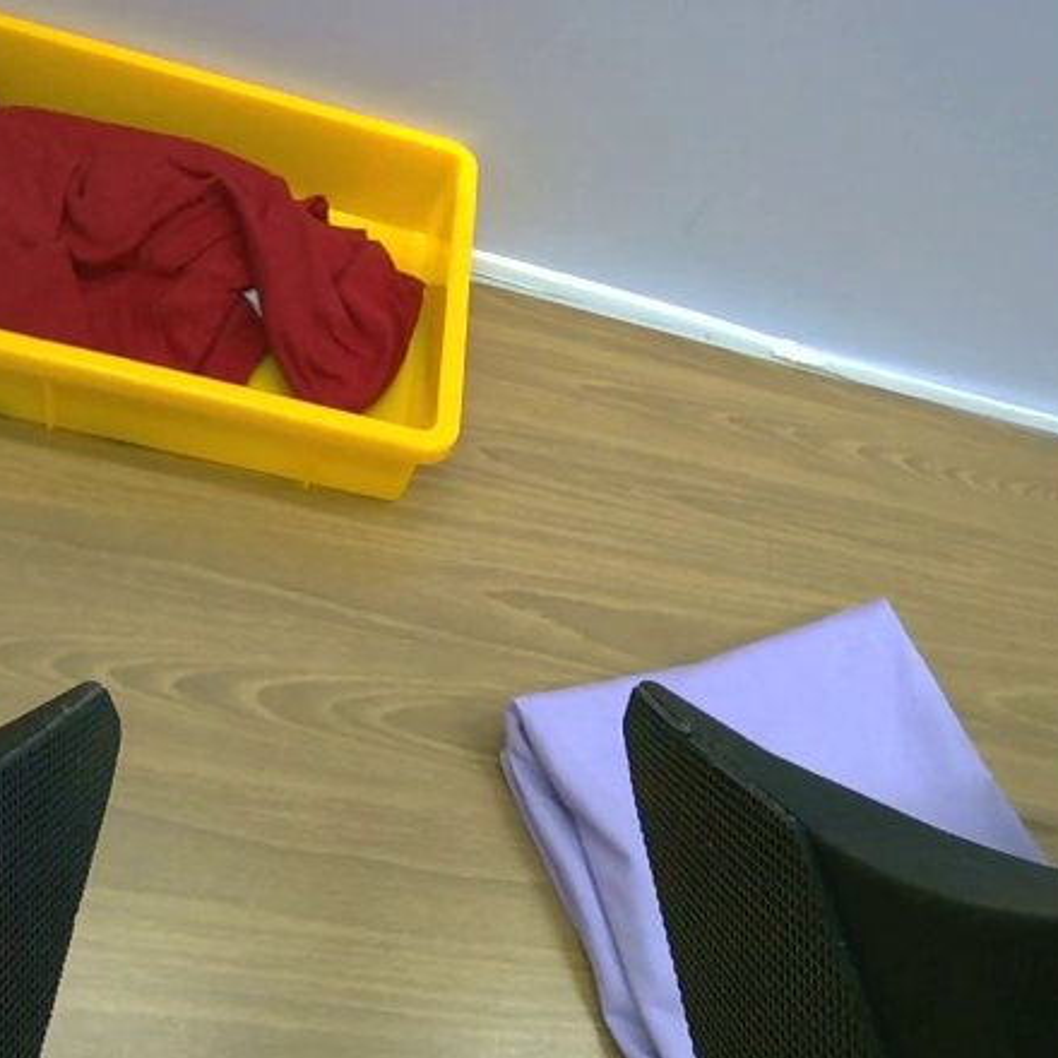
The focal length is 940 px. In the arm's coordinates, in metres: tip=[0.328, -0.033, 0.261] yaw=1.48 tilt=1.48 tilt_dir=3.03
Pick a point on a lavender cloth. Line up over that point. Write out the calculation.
Lavender cloth: at (840, 696)
Where the gripper would land: (225, 1005)
Gap right in the picture: about 0.289 m
Gap up in the picture: about 0.154 m
Picture right, in the arm's axes = (cos(yaw), sin(yaw)) = (cos(1.48), sin(1.48)) = (0.091, 0.996)
Picture up, in the arm's axes = (-sin(yaw), cos(yaw)) = (-0.996, 0.091)
Move = gap right * picture right + gap up * picture up = 0.289 * (0.091, 0.996) + 0.154 * (-0.996, 0.091) = (-0.127, 0.302) m
Goal = tip + move = (0.328, -0.033) + (-0.127, 0.302) = (0.201, 0.269) m
Length of the move = sqrt((-0.127)^2 + 0.302^2) = 0.328 m
Lined up before the move (within 0.02 m)? 0.328 >= 0.02, so no
